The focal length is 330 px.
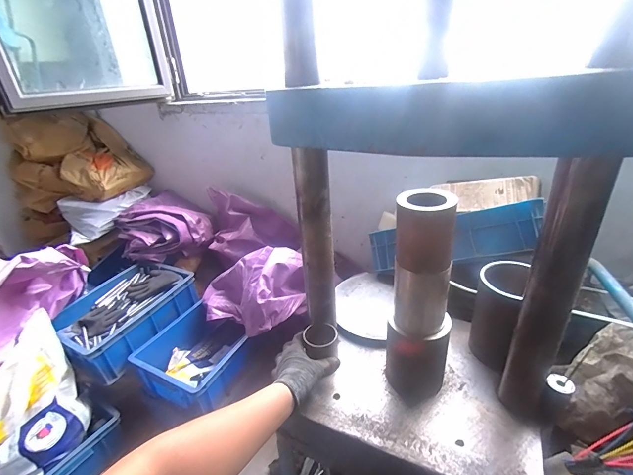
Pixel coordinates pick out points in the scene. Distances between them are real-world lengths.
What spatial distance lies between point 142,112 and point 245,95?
0.461m

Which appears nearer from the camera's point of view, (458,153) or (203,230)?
(458,153)

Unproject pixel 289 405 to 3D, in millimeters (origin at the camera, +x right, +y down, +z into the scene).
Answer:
(-45, 279, 552)

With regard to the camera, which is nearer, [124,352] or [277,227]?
[124,352]

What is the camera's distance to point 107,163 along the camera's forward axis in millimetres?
1497

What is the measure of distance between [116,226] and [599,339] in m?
1.636

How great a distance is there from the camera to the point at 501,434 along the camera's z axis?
1.858ft

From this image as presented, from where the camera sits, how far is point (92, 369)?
1012mm

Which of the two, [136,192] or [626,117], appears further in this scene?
[136,192]

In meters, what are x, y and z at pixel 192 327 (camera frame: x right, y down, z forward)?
(-0.440, 0.318, 1.182)

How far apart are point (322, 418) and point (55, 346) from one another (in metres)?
0.820

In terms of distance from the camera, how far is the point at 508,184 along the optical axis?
0.821m

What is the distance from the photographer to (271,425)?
0.520 metres

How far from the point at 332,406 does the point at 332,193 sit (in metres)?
0.801

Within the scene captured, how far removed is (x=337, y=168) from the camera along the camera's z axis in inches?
47.93

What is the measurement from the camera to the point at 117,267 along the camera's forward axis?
53.24 inches

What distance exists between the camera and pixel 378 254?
944 millimetres

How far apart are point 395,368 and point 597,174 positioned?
0.462 m

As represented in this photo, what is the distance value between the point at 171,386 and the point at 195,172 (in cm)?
93.0

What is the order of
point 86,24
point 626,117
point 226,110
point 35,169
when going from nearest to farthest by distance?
point 626,117 < point 226,110 < point 35,169 < point 86,24

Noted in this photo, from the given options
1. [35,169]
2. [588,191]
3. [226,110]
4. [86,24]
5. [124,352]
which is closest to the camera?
[588,191]

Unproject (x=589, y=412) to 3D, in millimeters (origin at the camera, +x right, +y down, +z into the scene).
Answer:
(530, 339, 646)

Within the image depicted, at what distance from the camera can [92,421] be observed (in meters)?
0.992
